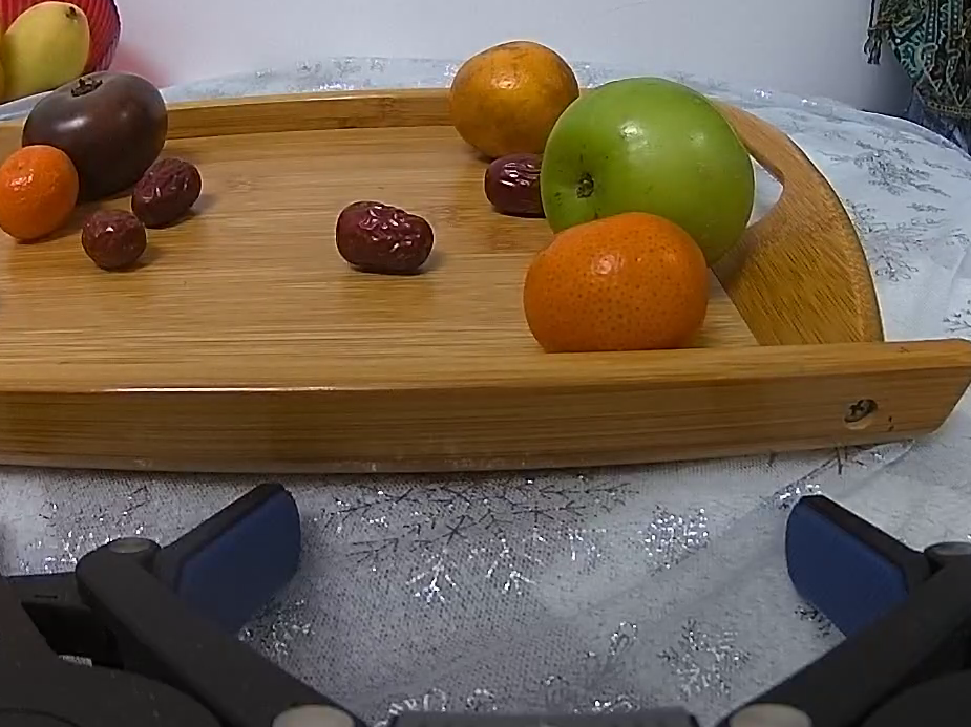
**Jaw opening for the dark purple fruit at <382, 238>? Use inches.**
0.8 inches

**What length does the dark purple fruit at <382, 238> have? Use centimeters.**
2.9 centimeters

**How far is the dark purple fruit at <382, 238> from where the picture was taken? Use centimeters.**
21.8 centimeters

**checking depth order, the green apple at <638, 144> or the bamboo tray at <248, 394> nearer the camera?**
the bamboo tray

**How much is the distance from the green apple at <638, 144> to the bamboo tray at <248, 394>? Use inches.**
4.4 inches

